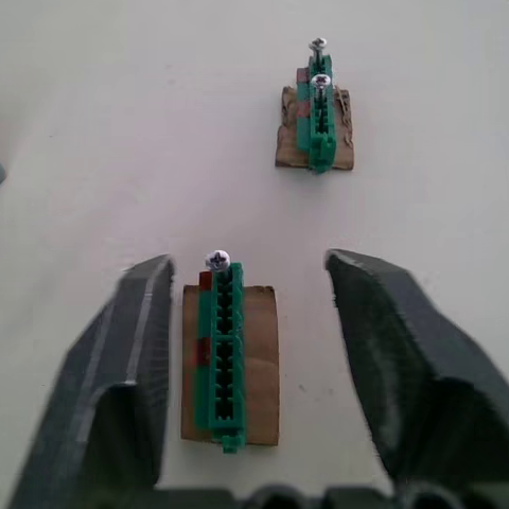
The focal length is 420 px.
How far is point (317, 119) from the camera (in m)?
0.145
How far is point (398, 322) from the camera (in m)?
0.066
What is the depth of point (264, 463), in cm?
10.6
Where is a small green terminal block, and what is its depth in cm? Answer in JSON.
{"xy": [316, 127], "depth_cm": 14.5}
